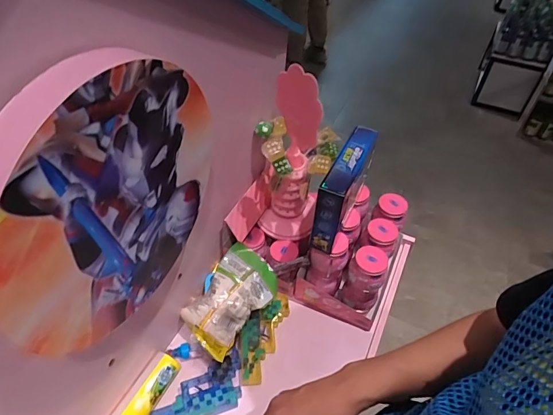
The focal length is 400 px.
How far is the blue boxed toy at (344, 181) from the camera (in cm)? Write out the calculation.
Endpoints: (367, 127), (311, 246)
Actual size ≈ 21.8 cm
Size in the image = √((367 - 311)² + (246 - 127)²) = 132 px
Depth = focal length × actual size / size in the image = 400 × 21.8 / 132 = 66.1 cm
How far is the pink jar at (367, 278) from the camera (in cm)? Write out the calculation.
Endpoints: (378, 247), (352, 308)
Actual size ≈ 11.6 cm
Size in the image = √((378 - 352)² + (308 - 247)²) = 66 px
Depth = focal length × actual size / size in the image = 400 × 11.6 / 66 = 70.3 cm
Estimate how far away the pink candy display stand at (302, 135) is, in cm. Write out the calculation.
Endpoints: (302, 67), (280, 239)
Actual size ≈ 31.1 cm
Size in the image = √((302 - 280)² + (239 - 67)²) = 173 px
Depth = focal length × actual size / size in the image = 400 × 31.1 / 173 = 71.9 cm
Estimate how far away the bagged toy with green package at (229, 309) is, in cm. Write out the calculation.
Endpoints: (265, 260), (198, 341)
Actual size ≈ 18.6 cm
Size in the image = √((265 - 198)² + (341 - 260)²) = 105 px
Depth = focal length × actual size / size in the image = 400 × 18.6 / 105 = 70.9 cm
